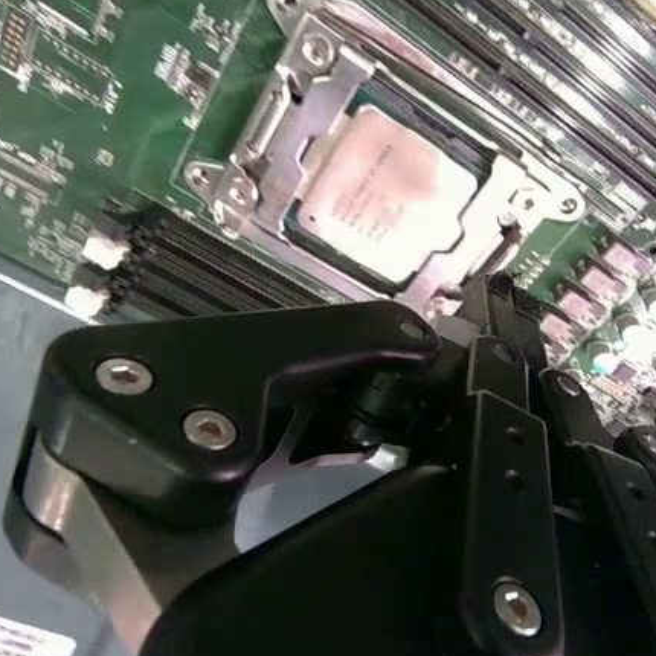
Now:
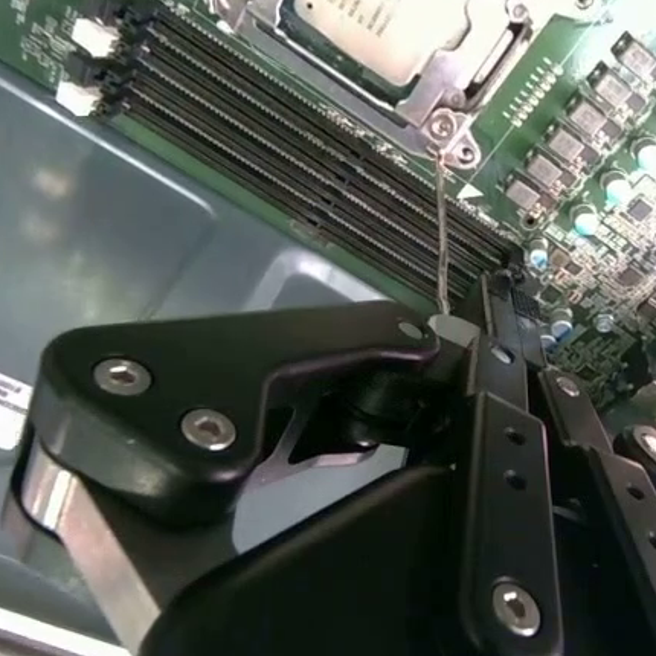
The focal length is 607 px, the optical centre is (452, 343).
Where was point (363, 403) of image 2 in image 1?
on the gripper
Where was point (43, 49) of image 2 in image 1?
[50, 247]
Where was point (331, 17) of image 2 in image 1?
[333, 227]
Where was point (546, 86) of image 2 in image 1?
[535, 274]
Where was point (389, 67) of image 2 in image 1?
[387, 267]
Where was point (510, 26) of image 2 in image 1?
[501, 230]
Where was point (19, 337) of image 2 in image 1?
[41, 577]
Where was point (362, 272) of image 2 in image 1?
hidden
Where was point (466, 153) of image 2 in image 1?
hidden
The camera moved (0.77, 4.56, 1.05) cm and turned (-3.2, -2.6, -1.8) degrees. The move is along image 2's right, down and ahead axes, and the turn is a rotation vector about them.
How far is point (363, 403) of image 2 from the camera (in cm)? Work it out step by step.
Same point in image 1: it moves with the camera, so can't triangulate
Depth ≈ 10.9 cm
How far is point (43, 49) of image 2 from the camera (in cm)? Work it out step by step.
Same point in image 1: (50, 247)
Lens distortion: too large to triangulate
Depth ≈ 18.5 cm
